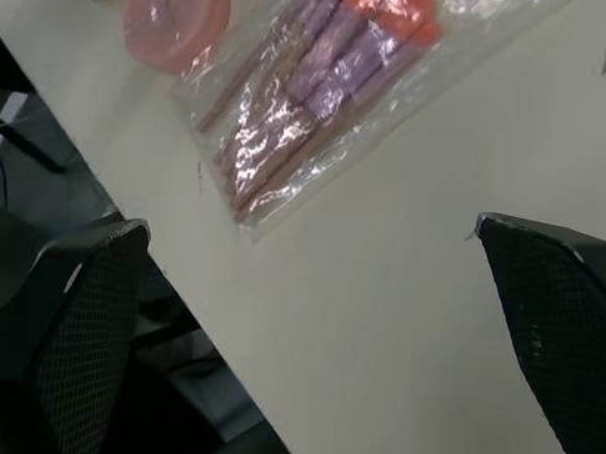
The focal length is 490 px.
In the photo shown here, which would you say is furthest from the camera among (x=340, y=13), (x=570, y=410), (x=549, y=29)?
(x=340, y=13)

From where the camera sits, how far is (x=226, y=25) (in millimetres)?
220

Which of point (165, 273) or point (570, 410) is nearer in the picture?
point (570, 410)

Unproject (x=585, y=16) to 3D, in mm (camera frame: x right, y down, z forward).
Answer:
(92, -69, 161)

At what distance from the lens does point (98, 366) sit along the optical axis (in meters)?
0.073

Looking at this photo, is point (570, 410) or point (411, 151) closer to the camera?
point (570, 410)

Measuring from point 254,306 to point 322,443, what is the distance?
54 mm

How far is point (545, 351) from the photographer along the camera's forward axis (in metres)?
0.084

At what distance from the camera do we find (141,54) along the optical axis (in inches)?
9.07

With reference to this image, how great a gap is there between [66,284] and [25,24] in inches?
11.58

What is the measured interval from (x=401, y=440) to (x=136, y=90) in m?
0.193

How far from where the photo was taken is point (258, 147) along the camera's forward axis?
203 millimetres

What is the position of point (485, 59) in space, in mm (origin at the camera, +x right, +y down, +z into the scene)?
(64, -59, 172)

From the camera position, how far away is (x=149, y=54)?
0.749 ft

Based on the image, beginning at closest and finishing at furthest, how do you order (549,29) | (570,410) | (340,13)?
(570,410)
(549,29)
(340,13)

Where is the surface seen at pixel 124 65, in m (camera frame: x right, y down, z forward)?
(-0.093, -0.084, 0.244)

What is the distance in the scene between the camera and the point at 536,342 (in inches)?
3.39

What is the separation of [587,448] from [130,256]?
0.261 ft

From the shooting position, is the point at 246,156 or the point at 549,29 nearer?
the point at 549,29

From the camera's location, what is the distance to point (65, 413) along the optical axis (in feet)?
0.207

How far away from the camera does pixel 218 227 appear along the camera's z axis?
8.07 inches

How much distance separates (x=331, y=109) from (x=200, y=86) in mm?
67

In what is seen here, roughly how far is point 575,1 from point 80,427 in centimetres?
18.5
